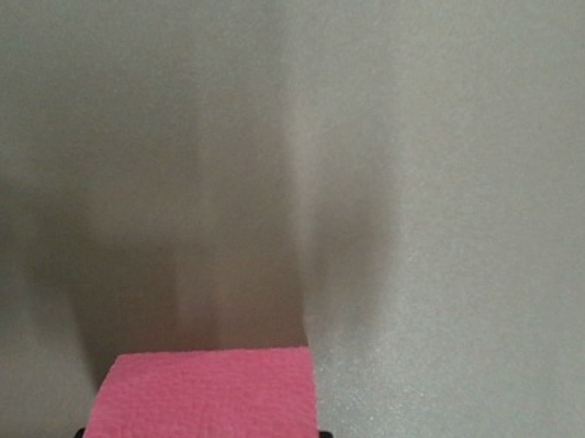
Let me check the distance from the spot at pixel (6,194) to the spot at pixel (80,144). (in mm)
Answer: 28 mm.
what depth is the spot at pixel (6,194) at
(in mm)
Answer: 170 mm.
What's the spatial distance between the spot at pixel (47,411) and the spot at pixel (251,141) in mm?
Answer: 110 mm.
